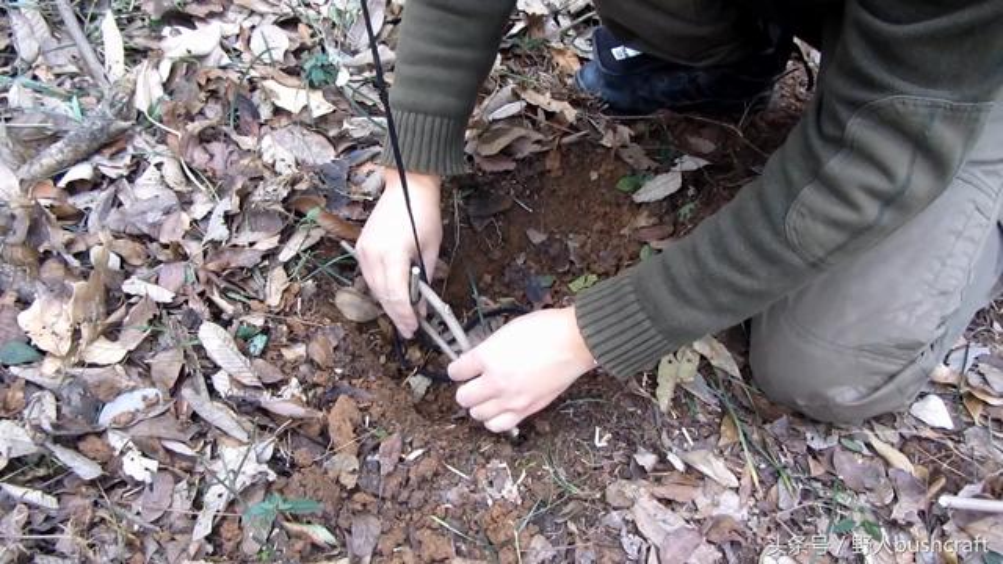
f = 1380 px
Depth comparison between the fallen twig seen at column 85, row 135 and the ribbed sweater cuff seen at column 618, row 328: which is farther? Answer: The fallen twig.
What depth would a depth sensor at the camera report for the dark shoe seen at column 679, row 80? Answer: About 1.54 m.
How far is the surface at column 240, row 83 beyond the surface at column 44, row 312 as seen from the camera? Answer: About 0.20 m.
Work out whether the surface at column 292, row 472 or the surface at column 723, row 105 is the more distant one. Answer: The surface at column 723, row 105.
